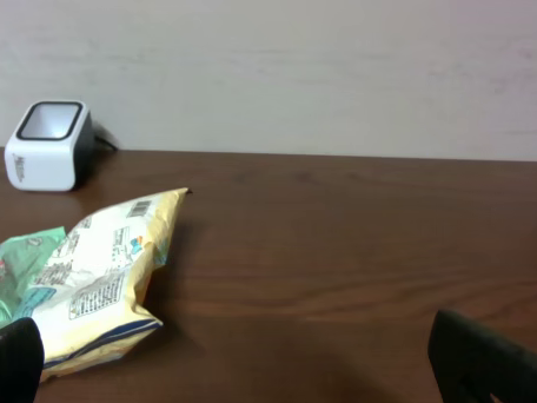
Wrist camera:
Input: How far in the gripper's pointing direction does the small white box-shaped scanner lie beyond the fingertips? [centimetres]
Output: Around 38.9 centimeters.
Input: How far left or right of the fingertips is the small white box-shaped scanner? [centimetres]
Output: 22.0 centimeters to the left.
